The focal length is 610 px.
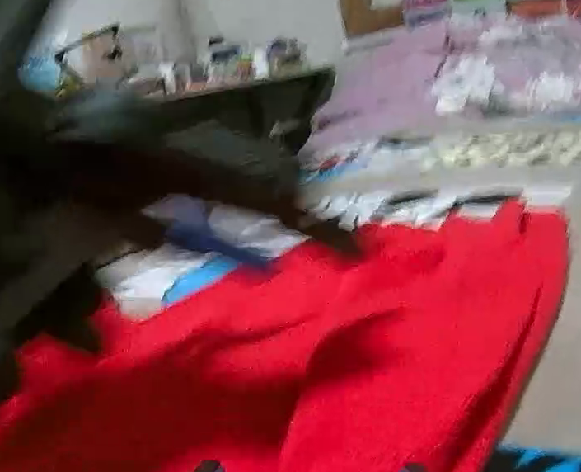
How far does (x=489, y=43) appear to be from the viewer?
1.549 meters

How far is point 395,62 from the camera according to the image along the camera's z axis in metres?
1.727

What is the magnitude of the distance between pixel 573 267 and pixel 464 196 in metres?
0.240

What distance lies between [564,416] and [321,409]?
0.310 feet

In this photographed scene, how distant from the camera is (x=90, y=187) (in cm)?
19.5

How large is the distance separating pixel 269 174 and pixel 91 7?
2184mm

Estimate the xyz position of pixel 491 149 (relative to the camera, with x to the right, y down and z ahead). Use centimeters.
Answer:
(30.5, -13.8, 90.3)

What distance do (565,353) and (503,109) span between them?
1239 mm

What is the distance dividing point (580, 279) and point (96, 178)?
27.8cm

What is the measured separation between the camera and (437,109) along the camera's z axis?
1485 mm

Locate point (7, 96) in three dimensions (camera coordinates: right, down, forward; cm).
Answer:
(-8.7, -4.5, 17.3)

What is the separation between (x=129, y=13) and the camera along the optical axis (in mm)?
2208

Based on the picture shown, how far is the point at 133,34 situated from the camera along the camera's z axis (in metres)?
2.198

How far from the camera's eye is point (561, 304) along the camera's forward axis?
304mm

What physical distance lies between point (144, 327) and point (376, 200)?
35.3 centimetres

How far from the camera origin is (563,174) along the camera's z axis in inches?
24.95

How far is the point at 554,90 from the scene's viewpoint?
52.24 inches

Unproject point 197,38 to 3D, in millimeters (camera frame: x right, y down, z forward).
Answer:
(-385, -827, 2442)
